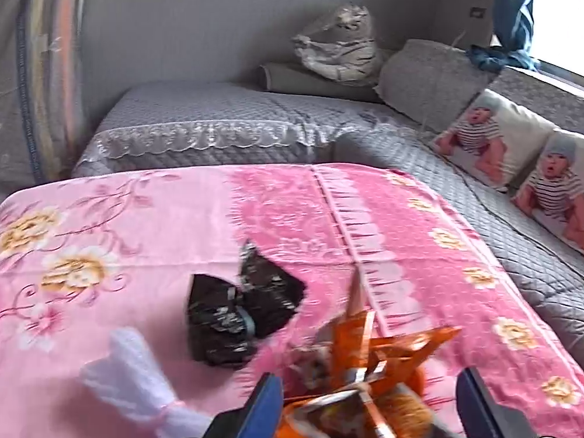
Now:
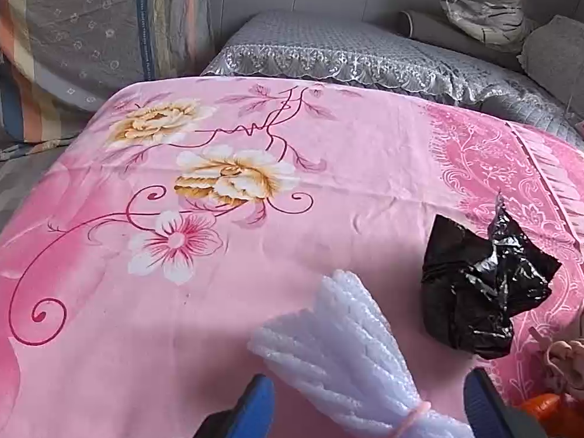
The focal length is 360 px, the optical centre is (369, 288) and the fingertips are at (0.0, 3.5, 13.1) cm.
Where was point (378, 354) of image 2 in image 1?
[139, 375]
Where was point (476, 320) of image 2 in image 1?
[212, 343]
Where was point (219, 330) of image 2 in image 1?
[70, 376]
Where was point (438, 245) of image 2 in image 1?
[195, 296]
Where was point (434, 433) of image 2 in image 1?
[178, 419]
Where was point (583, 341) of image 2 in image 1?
[322, 343]
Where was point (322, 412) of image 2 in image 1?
[120, 413]
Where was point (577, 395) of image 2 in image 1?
[308, 386]
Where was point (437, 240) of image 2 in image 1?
[194, 292]
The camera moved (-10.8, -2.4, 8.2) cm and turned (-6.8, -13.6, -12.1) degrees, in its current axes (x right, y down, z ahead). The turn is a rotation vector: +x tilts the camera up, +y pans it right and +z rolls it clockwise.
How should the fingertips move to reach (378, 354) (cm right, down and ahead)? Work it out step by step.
Match in image 1: (139, 375)
Lens distortion: too large to triangulate
Depth by eye ≈ 14.8 cm
Right of the camera = (x - centre x) × depth / focal length = (378 - 369) × 14.8 / 360 = 0.4 cm
Down from the camera = (y - centre y) × depth / focal length = (354 - 288) × 14.8 / 360 = 2.7 cm
From the fingertips = (right, down, depth) - fingertips = (0.4, 2.7, 14.8) - (0.0, 3.5, 13.1) = (0.4, -0.8, 1.7) cm
Between the fingers? no
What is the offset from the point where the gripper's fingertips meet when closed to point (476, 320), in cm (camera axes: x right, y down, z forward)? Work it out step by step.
Match in image 1: (212, 343)
Lens distortion: too large to triangulate
Depth by eye ≈ 17.4 cm
Right of the camera ≈ 5.4 cm
Down from the camera ≈ 1.6 cm
From the fingertips = (right, down, depth) - fingertips = (5.4, 1.6, 17.4) - (0.0, 3.5, 13.1) = (5.4, -1.9, 4.3) cm
Between the fingers? no
